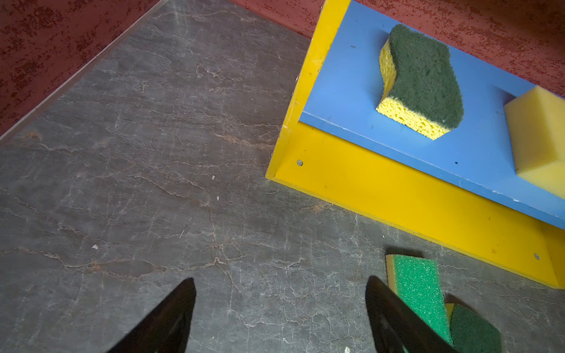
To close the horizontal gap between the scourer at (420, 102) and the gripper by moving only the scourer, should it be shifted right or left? left
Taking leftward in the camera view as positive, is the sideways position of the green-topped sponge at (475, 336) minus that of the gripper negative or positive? negative
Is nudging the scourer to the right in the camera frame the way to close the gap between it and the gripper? no
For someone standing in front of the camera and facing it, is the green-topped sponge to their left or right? left
